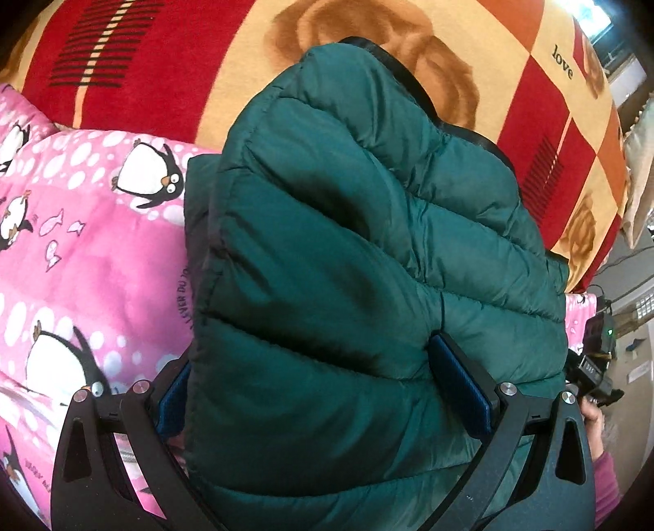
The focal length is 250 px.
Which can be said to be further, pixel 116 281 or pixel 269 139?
pixel 116 281

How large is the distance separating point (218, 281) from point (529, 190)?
1.159 ft

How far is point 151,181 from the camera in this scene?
12.8 cm

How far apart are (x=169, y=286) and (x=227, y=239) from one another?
0.072m

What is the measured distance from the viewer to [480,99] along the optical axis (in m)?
0.167

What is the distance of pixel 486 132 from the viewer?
187mm

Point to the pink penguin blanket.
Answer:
[82,253]

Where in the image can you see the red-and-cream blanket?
(204, 74)

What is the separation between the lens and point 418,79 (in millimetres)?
155

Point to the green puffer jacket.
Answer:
(348,253)

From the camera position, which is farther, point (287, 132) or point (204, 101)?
point (204, 101)

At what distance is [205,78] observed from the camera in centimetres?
13.0

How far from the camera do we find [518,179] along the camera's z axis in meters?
0.221

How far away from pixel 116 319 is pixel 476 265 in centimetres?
17.1

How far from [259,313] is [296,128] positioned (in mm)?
60

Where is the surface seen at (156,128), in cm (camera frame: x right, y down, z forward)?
(-12.8, -10.7, 13.9)

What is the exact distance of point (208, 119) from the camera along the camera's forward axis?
5.83 inches

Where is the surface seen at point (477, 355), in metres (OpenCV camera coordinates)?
(0.075, 0.043, 0.102)

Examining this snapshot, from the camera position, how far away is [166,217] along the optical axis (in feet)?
0.427

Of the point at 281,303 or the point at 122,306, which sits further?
the point at 122,306
